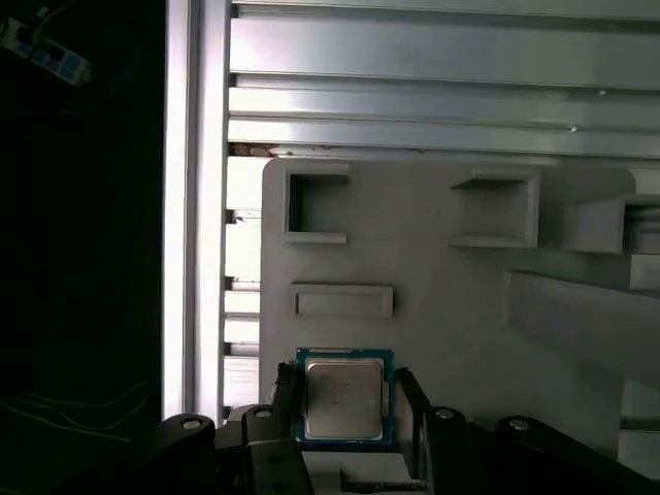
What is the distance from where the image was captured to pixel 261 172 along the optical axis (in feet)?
0.789

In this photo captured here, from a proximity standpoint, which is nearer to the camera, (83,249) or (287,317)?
(287,317)

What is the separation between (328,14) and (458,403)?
0.242 metres

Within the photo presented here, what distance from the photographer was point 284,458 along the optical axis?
89 mm

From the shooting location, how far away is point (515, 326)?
0.229m

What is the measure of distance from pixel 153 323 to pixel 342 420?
105.3cm

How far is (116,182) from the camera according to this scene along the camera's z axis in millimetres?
1060

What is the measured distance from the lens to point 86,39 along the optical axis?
104.0cm

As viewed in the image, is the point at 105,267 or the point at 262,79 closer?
the point at 262,79

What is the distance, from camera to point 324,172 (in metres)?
0.199

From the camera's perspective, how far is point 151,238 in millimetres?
1073

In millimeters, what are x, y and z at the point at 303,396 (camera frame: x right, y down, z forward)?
(-9, 54, 155)

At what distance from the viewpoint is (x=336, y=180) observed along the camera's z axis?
0.224 m

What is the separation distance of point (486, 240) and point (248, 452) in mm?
152

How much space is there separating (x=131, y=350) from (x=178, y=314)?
0.982m

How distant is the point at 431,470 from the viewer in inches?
3.39

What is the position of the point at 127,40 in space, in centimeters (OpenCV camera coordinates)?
(-51.8, -55.4, 104.3)

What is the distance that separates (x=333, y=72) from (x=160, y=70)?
0.993 meters

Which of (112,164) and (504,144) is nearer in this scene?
(504,144)

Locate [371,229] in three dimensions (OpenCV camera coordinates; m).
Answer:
(0.025, -0.015, 0.236)

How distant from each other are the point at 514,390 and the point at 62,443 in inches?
50.98
